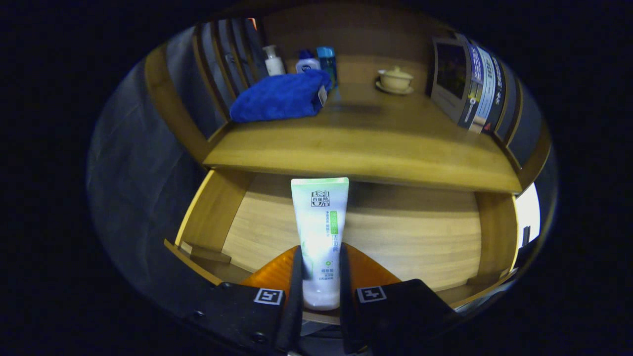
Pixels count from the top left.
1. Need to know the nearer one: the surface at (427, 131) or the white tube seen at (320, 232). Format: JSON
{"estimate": "white tube seen at (320, 232)"}
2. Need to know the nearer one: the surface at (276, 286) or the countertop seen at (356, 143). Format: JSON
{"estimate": "surface at (276, 286)"}
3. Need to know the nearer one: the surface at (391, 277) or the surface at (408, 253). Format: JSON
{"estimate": "surface at (391, 277)"}
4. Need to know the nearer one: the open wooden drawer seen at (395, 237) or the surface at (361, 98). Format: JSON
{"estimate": "open wooden drawer seen at (395, 237)"}
